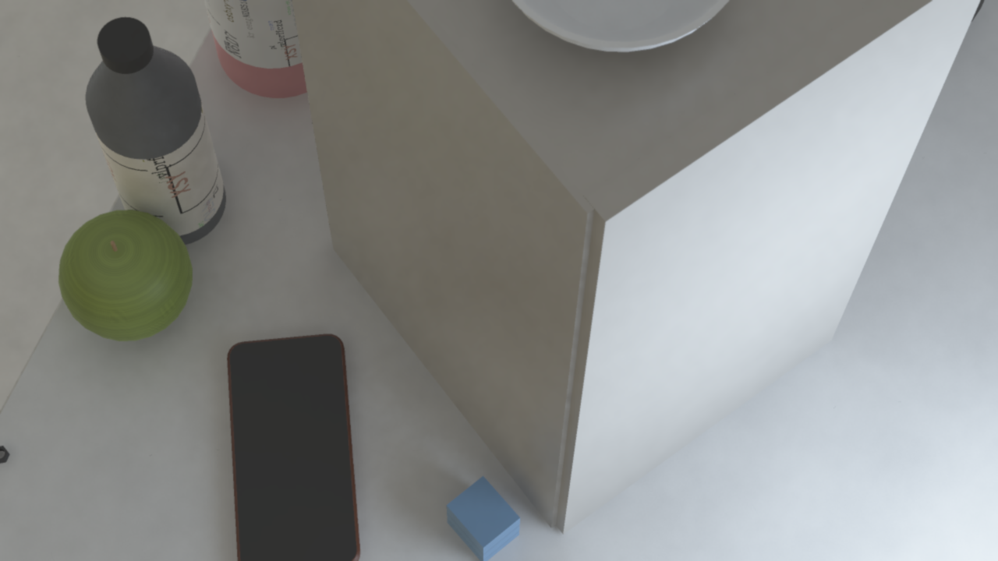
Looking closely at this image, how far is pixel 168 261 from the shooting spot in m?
1.188

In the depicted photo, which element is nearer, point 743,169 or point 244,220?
point 743,169

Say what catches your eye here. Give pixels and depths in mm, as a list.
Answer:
- block [483, 520]: 1152 mm

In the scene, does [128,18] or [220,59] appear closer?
[128,18]

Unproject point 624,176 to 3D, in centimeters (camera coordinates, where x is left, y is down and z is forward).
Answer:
(-5.2, -4.3, 79.1)

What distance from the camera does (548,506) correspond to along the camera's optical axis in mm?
1158

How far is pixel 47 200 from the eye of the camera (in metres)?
1.950

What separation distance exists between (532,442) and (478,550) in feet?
0.331

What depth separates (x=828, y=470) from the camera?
120.5 cm

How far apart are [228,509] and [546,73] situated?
481 mm

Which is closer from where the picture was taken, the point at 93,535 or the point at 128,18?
the point at 128,18

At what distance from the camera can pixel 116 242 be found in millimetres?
1180

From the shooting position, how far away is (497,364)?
1.062m

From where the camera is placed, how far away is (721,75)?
812 mm

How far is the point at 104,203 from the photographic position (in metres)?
1.949

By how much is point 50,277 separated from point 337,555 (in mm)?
839

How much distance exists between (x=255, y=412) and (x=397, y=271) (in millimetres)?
144

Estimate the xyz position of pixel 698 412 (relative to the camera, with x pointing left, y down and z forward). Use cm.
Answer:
(-12.0, 8.0, 116.0)
